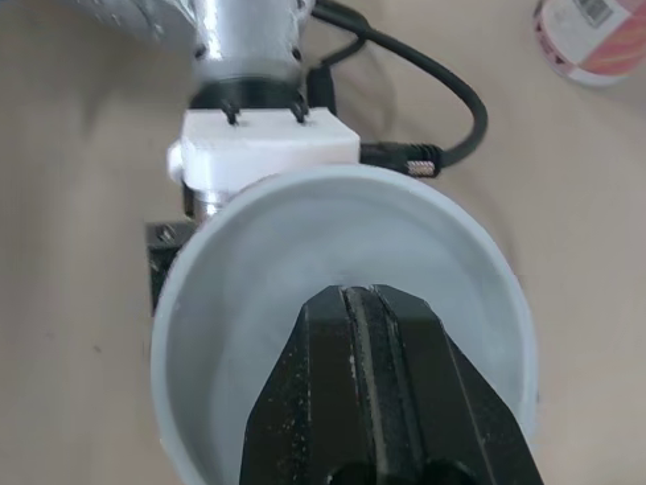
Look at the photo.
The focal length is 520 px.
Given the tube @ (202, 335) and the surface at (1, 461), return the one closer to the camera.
tube @ (202, 335)
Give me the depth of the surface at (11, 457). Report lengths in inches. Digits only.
7.8
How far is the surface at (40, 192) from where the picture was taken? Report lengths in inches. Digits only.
9.0
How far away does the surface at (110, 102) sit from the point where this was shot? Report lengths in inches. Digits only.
9.7
